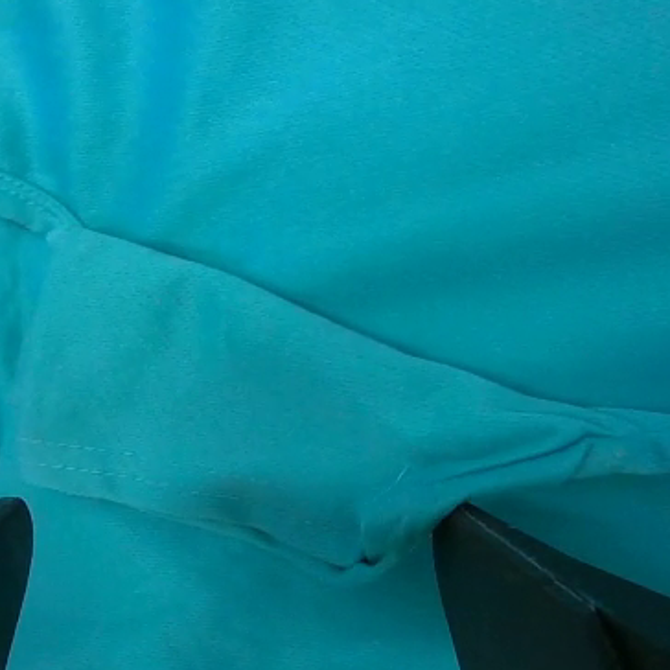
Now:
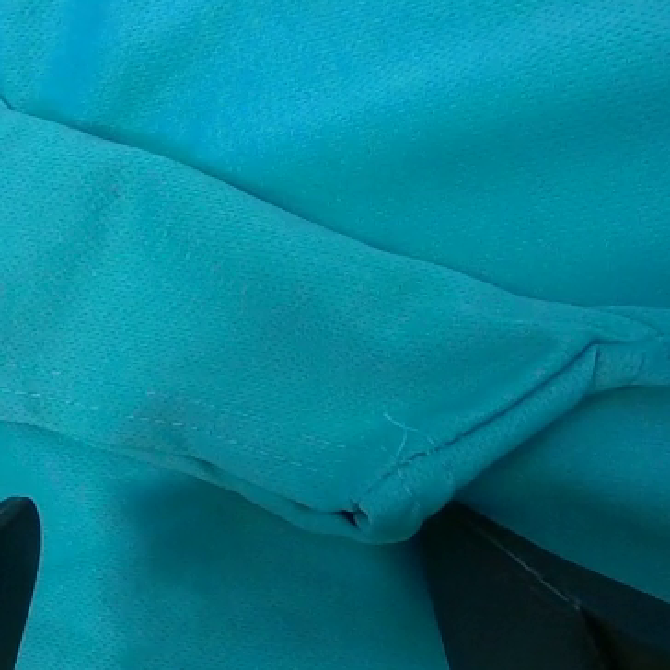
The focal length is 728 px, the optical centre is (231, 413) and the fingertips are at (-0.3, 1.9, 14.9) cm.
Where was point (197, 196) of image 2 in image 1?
[250, 305]
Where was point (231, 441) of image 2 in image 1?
[280, 513]
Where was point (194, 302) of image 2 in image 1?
[247, 394]
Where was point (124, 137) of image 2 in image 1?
[185, 252]
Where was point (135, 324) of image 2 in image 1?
[196, 412]
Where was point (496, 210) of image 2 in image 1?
[505, 322]
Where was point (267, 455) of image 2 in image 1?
[311, 525]
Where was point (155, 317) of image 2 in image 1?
[213, 406]
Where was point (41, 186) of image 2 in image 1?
[114, 296]
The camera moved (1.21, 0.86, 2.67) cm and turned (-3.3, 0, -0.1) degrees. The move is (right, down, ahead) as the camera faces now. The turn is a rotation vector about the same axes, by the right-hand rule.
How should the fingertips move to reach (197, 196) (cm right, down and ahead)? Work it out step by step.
In image 1: (250, 305)
Lens distortion: small
Corrected for the turn = (250, 305) rotated by (3.3, 0, 0.1) degrees = (250, 262)
Disparity in y = 262 - 196 = 66 px
Pixels from centre = 262 - 413 = -151 px
Depth = (focal length * move down - pixels from centre * move ahead) / disparity = (728 * 0.86 - (-151) * 2.67) / 66 = (626.08 - (-403.17)) / 66 = 1029.25 / 66 = 15.6 cm
Right of the camera = (x - centre x) * depth / focal length = (197 - 231) * 15.6 / 728 = -0.7 cm
Down from the camera = (y - centre y) * depth / focal length = (196 - 413) * 15.6 / 728 = -4.6 cm
Offset = (right, down, depth) - fingertips = (-0.7, -4.6, 15.6) - (-0.3, 1.9, 14.9) = (-0.4, -6.5, 0.7) cm
Between the fingers? no
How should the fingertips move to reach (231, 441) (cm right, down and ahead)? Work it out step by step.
In image 1: (280, 513)
Lens distortion: small
Corrected for the turn = (280, 513) rotated by (3.3, 0, 0.1) degrees = (280, 471)
Disparity in x = 280 - 231 = 49 px
Pixels from centre = 280 - 231 = 49 px
Depth = (focal length * move right - pixels from centre * move ahead) / disparity = (728 * 1.21 - 49 * 2.67) / 49 = (880.88 - 130.83) / 49 = 750.05 / 49 = 15.3 cm
Right of the camera = (x - centre x) * depth / focal length = (231 - 231) * 15.3 / 728 = 0.0 cm
Down from the camera = (y - centre y) * depth / focal length = (441 - 413) * 15.3 / 728 = 0.6 cm
Offset = (right, down, depth) - fingertips = (0.0, 0.6, 15.3) - (-0.3, 1.9, 14.9) = (0.3, -1.3, 0.4) cm
Between the fingers? maybe
